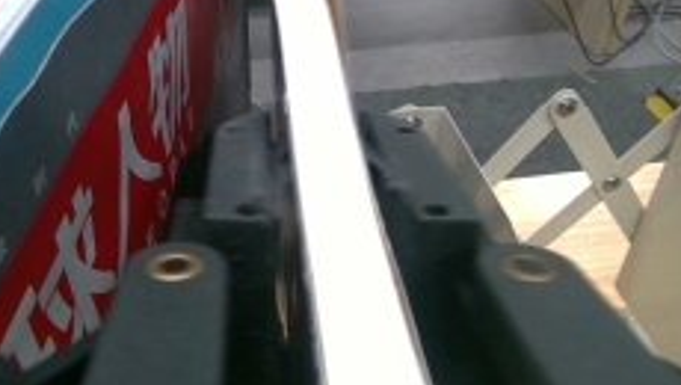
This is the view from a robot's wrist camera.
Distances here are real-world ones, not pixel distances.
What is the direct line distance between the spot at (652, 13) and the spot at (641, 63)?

22 cm

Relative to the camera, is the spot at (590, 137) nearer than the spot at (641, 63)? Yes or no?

Yes

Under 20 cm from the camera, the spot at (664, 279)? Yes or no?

No

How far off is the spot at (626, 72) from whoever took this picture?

170 cm

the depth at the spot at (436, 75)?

164 cm

